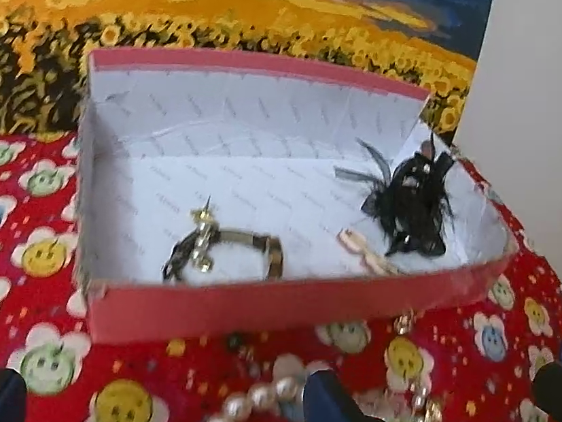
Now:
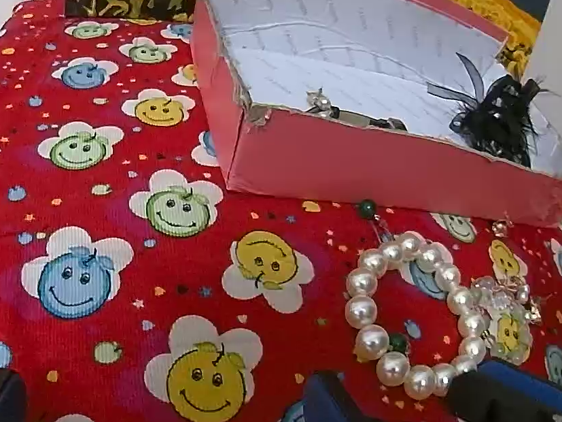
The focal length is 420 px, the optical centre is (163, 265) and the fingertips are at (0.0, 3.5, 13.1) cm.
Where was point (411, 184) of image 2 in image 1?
[285, 314]
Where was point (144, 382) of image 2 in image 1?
out of view
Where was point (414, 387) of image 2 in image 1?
out of view
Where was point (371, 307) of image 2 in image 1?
out of view
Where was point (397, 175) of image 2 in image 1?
[259, 312]
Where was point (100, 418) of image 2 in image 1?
out of view
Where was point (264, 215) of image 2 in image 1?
[126, 364]
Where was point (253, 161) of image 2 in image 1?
[106, 323]
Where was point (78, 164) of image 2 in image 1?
out of view
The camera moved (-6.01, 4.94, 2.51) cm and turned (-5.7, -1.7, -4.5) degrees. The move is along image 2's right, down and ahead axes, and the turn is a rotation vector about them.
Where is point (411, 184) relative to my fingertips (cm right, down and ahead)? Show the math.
In image 1: (285, 314)
Lens distortion: too large to triangulate
Depth by eye ~ 18.1 cm
Right of the camera ~ 12.4 cm
Down from the camera ~ -4.1 cm
From the fingertips = (right, down, depth) - fingertips = (12.4, -4.1, 18.1) - (0.0, 3.5, 13.1) = (12.4, -7.6, 5.0) cm
If I closed now, would that point be between the fingertips? no
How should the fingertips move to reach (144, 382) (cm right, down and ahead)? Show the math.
In image 1: out of view, so can't triangulate
Depth by eye ~ 13.5 cm
Right of the camera = (x - centre x) * depth / focal length = (144 - 163) * 13.5 / 420 = -0.6 cm
Down from the camera = (y - centre y) * depth / focal length = (382 - 265) * 13.5 / 420 = 3.8 cm
From the fingertips = (right, down, depth) - fingertips = (-0.6, 3.8, 13.5) - (0.0, 3.5, 13.1) = (-0.6, 0.3, 0.4) cm
If I closed now, would that point be between the fingertips? yes
